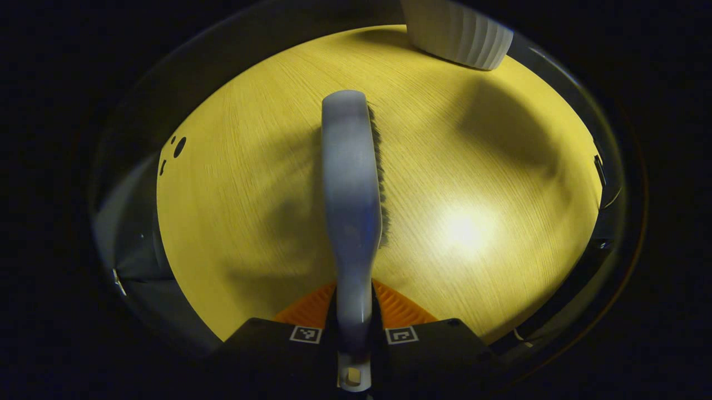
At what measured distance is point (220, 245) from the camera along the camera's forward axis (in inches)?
6.58

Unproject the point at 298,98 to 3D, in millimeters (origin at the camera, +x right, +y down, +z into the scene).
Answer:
(-65, -139, 166)

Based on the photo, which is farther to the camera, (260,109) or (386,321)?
(260,109)

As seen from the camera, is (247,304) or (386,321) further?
(247,304)

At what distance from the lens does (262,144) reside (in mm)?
167

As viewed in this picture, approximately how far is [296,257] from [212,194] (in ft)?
0.488

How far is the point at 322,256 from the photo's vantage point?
0.479ft

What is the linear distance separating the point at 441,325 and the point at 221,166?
10.71 inches

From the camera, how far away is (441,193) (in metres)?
0.134

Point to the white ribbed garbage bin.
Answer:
(456, 30)

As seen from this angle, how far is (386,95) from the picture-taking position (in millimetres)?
148

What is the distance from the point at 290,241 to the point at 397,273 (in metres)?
0.099

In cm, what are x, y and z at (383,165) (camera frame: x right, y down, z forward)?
(2.3, -3.6, 14.3)

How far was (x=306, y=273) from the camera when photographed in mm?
147

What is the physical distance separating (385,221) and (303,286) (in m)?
0.104

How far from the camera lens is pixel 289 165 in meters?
0.158

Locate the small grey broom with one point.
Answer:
(351, 183)

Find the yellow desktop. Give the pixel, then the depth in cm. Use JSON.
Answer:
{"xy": [478, 183], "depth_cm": 12.9}

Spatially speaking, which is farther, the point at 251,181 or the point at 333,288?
the point at 251,181

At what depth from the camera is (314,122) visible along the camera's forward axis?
158mm
